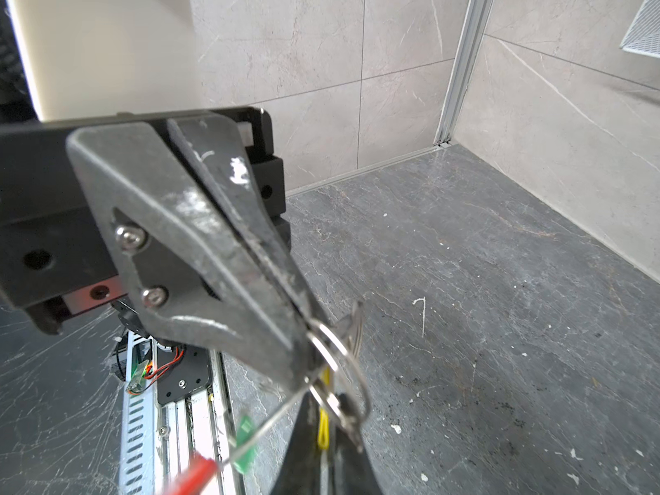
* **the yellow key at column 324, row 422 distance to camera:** 8cm
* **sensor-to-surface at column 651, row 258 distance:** 49cm
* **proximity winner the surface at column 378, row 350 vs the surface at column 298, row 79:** the surface at column 378, row 350
